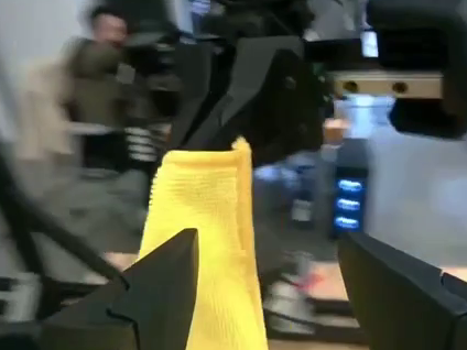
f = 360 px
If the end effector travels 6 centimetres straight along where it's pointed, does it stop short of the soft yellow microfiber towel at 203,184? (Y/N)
N.
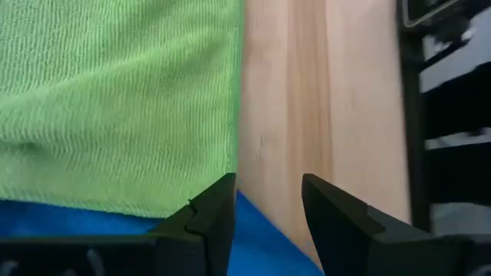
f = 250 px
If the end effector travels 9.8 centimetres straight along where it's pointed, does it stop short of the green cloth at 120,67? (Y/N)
N.
